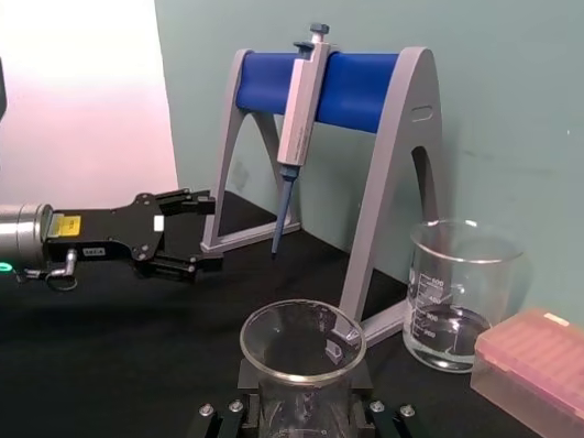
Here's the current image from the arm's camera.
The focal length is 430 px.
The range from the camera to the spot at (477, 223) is 41 cm.
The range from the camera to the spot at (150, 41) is 100 cm.
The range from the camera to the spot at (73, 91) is 96 cm.
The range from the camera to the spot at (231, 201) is 83 cm.
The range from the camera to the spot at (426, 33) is 44 cm.
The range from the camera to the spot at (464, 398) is 36 cm.
